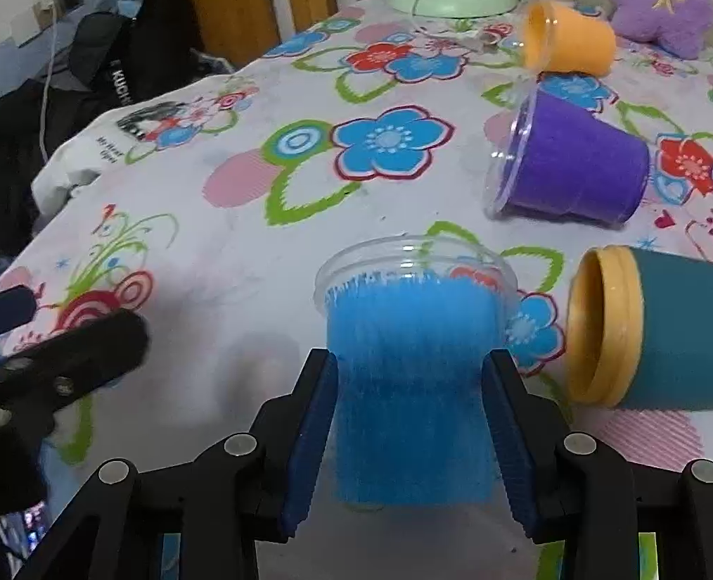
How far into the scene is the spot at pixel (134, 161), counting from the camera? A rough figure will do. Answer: about 328 millimeters
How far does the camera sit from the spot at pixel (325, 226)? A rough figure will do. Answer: about 249 millimeters
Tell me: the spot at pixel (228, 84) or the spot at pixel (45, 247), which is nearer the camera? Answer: the spot at pixel (45, 247)
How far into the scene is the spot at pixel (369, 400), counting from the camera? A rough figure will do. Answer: about 124 millimeters
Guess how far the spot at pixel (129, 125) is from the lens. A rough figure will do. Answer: about 510 millimeters
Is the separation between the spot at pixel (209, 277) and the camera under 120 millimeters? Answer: no
